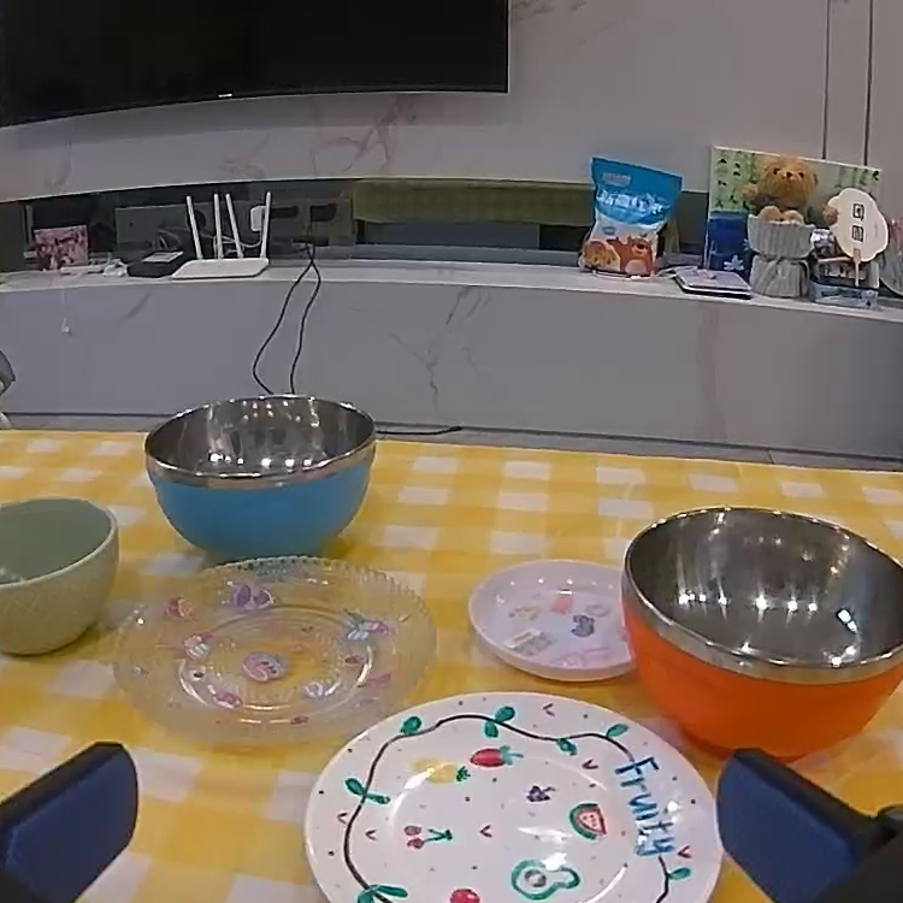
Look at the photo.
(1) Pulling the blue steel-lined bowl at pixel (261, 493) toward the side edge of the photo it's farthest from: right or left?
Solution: Right.
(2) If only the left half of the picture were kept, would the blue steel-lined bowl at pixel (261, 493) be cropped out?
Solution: No.
